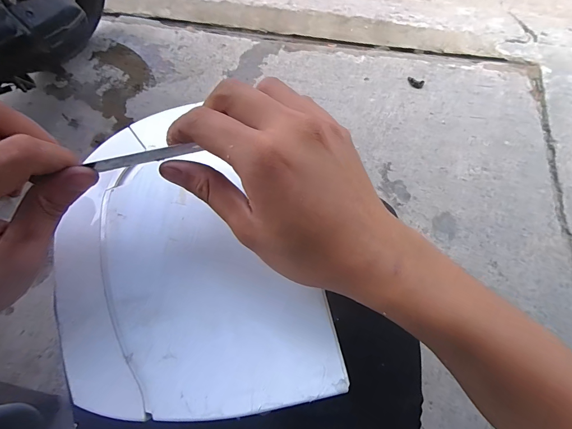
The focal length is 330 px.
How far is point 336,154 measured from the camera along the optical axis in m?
0.176

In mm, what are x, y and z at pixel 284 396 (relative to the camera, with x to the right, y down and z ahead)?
(-1, 114, 204)

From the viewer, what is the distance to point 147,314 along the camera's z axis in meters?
0.222

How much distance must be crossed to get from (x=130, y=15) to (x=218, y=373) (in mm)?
1612

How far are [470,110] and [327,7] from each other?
2.377 feet

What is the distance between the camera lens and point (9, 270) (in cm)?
18.0

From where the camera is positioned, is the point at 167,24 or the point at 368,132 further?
the point at 167,24

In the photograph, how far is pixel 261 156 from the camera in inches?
6.16

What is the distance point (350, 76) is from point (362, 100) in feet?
0.397

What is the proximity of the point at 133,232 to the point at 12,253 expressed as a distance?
75 millimetres

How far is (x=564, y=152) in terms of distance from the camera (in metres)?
1.162

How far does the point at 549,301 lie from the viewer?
969mm

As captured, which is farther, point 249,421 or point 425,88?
point 425,88

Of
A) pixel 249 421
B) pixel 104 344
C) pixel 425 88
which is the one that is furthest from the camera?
pixel 425 88

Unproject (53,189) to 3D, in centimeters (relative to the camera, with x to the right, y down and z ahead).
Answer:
(-12.7, -1.4, 18.1)

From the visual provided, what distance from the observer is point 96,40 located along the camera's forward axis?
127.7cm

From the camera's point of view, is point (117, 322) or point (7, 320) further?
point (7, 320)

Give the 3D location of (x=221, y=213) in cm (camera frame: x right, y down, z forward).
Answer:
(-3.8, 0.0, 19.1)

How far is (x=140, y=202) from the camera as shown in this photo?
25.1cm

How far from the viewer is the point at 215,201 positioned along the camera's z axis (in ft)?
0.626

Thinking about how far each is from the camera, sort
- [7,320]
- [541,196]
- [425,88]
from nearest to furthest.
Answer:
[7,320], [541,196], [425,88]

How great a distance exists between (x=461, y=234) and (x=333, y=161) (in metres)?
1.029

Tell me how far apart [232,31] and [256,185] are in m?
1.421
